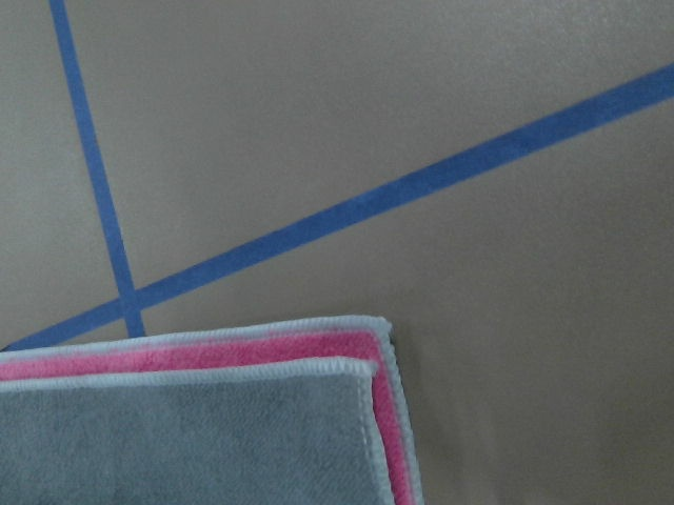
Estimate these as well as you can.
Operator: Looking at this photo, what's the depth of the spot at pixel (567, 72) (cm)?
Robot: 16.2 cm.
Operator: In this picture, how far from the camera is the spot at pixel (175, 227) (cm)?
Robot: 22.3 cm.
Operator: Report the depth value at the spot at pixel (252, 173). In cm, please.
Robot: 20.8 cm.
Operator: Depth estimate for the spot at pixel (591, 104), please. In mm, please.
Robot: 158 mm.
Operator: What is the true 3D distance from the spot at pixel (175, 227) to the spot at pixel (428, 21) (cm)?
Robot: 13.8 cm.
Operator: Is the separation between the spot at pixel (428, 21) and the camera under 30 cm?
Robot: Yes.
